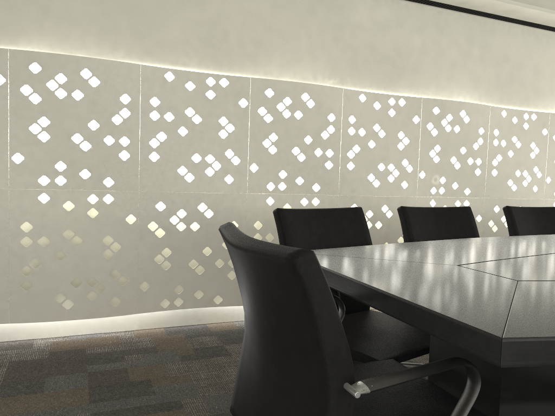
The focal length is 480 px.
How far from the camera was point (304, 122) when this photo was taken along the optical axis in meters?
2.83

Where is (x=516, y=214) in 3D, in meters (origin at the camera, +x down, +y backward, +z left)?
(0.03, -2.37, -1.18)

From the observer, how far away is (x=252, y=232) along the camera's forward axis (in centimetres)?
277

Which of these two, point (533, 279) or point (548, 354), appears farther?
point (533, 279)

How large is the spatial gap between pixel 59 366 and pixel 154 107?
52.0 inches

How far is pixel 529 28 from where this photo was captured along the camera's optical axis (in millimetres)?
3546

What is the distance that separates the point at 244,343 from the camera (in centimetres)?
110

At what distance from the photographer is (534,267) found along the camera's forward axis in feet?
3.98

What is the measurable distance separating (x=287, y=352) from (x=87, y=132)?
1940mm

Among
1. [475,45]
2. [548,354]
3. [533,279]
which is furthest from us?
[475,45]

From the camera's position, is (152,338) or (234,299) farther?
(234,299)

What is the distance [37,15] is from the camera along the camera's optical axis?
2.32 meters

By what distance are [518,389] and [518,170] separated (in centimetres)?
298

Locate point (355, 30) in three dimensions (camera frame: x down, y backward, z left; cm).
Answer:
(-111, -299, -49)

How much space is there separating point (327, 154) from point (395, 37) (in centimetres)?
90

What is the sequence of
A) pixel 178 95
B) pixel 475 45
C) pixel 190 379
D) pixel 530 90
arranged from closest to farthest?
pixel 190 379 < pixel 178 95 < pixel 475 45 < pixel 530 90

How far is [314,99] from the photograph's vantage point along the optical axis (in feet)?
9.31

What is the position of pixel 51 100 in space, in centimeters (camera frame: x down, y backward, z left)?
(-52, -231, 109)

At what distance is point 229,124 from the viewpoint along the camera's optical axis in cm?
273

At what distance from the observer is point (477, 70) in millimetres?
3390

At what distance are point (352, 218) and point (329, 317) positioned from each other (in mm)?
1103

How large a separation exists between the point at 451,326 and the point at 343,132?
7.57 ft

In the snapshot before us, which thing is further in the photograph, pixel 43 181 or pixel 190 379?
pixel 43 181
